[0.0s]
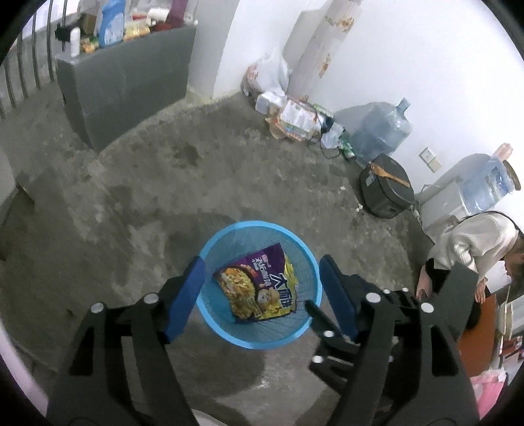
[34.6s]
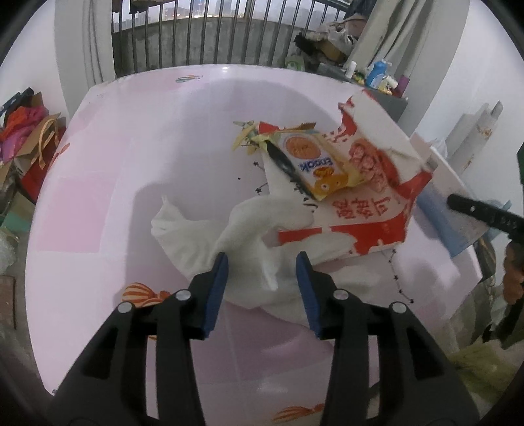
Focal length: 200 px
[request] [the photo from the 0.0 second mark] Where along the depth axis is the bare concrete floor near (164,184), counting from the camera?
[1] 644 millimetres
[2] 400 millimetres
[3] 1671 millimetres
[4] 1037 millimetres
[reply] [1]
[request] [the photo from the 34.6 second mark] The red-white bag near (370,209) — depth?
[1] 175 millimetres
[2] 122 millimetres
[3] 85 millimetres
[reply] [1]
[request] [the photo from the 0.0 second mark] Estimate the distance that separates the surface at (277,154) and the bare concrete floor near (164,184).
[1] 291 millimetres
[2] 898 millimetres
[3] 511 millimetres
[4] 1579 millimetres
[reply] [3]
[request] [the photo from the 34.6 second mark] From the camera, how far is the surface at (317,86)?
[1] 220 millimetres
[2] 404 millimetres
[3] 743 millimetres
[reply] [2]
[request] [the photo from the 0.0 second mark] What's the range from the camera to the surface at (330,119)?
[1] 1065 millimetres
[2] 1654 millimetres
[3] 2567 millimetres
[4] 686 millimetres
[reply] [1]
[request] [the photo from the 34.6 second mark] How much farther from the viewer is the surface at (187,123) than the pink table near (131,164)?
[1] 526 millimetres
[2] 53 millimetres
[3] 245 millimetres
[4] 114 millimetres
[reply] [2]
